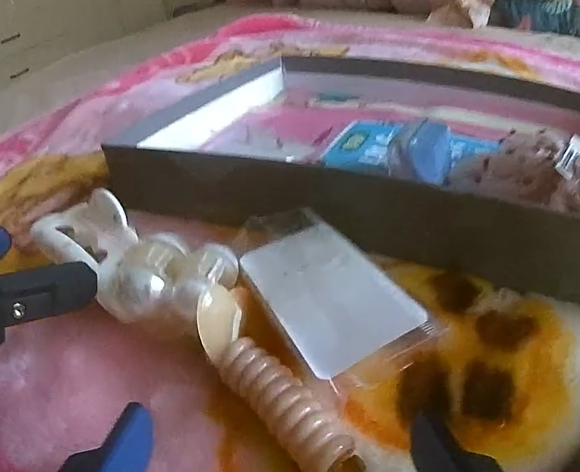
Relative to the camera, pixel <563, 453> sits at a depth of 10.8 cm.
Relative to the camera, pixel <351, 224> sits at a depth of 18.8 cm.
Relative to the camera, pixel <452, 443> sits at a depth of 8.6 cm.
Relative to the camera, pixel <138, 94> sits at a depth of 47.7 cm.
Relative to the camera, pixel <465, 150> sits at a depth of 27.2 cm.
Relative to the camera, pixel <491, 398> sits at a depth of 12.8 cm.
